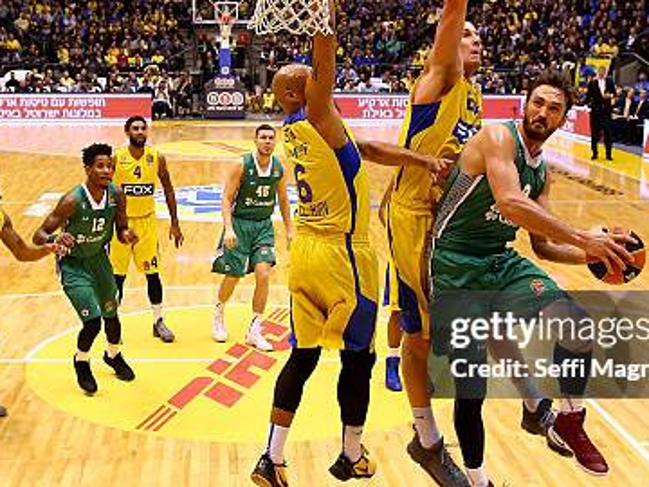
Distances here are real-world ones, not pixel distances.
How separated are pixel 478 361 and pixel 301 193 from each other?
123 centimetres

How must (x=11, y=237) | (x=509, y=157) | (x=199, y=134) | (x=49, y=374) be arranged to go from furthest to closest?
(x=199, y=134), (x=49, y=374), (x=11, y=237), (x=509, y=157)

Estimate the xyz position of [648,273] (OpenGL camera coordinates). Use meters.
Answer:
(3.86, -0.35, -11.97)

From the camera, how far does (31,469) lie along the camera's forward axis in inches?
261

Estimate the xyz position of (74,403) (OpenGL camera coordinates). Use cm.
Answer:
(-193, -123, -779)

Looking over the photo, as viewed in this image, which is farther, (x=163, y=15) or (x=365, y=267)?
(x=163, y=15)

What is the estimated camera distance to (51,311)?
1031cm

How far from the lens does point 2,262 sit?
494 inches

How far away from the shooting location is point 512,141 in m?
4.49

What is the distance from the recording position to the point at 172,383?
8111mm

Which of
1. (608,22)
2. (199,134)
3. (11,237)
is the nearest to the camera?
(11,237)

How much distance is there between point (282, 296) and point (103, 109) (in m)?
19.6

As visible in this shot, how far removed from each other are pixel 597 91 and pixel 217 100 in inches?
503

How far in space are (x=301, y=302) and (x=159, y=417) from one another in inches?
114

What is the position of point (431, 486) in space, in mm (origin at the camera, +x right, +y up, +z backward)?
(695, -1571, -6540)

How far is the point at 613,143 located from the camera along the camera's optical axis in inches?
990

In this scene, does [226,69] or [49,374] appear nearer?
[49,374]

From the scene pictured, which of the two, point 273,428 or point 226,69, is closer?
point 273,428

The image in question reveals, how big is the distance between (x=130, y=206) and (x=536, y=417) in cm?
490

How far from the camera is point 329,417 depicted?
749cm

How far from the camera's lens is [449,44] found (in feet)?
16.2

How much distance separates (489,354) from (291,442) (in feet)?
8.63

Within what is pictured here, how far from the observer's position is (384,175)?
20.2 metres
